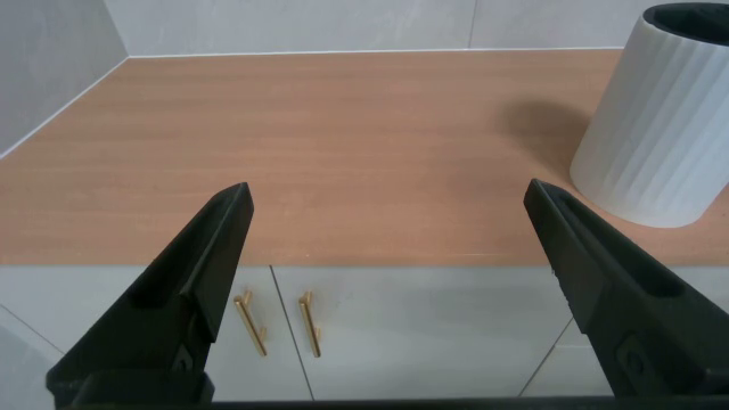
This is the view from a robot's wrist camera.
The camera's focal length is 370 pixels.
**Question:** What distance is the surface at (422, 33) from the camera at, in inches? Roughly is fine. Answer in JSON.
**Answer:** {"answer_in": 31}

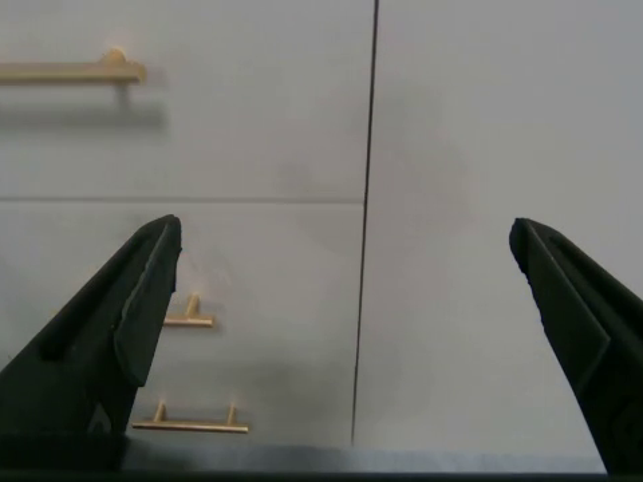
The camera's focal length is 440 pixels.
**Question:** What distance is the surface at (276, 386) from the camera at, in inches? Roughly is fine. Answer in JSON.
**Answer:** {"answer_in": 18}

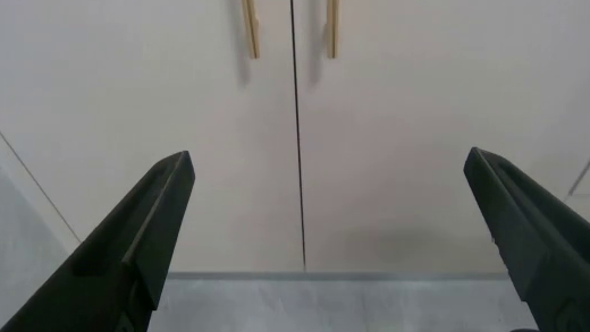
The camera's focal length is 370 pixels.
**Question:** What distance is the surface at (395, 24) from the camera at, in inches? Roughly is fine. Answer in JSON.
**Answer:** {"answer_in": 15}

